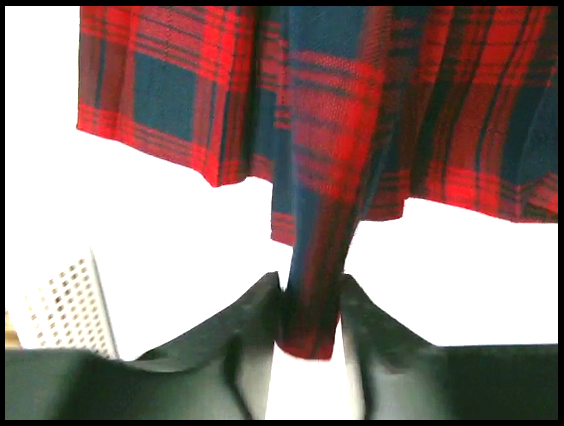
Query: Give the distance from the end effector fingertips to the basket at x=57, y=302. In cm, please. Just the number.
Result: 34.8
